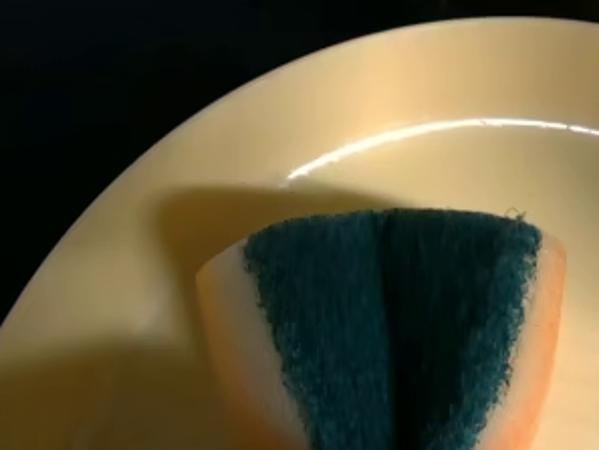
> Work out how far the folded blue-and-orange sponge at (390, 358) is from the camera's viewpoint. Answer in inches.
Approximately 3.3 in.
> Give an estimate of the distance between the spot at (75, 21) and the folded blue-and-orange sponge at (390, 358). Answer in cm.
Approximately 11.8 cm.
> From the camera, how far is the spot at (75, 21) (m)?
Approximately 0.162 m.
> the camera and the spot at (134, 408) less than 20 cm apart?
Yes.
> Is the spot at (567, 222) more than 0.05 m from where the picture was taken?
Yes.
